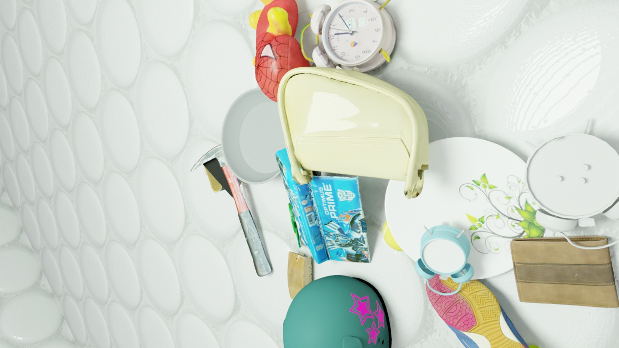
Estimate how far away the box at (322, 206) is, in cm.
80.9
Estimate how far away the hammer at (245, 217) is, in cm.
102.9
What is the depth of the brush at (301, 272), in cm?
97.2
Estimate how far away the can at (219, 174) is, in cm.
107.1
